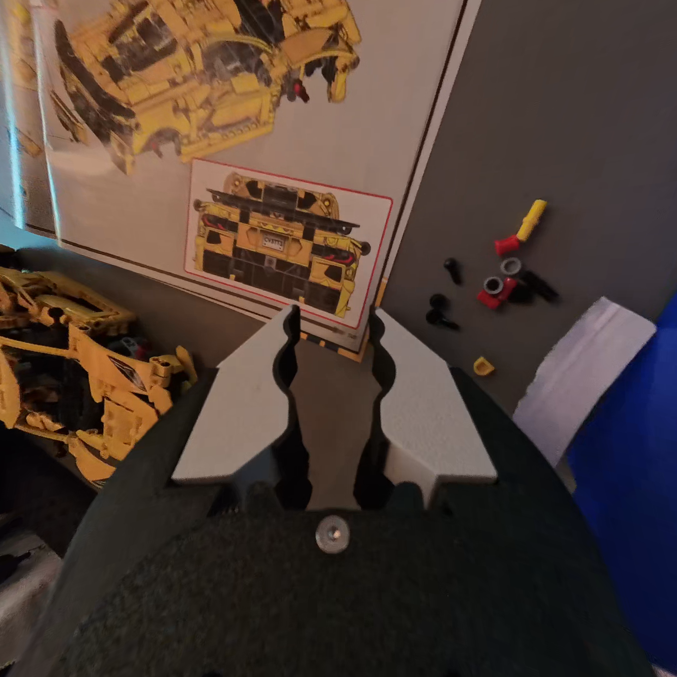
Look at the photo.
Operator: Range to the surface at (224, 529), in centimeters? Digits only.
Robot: 5
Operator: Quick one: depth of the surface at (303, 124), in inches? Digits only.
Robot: 6
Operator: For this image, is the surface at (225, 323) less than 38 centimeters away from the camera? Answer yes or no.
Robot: Yes.
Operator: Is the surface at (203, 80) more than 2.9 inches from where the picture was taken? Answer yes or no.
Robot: Yes.
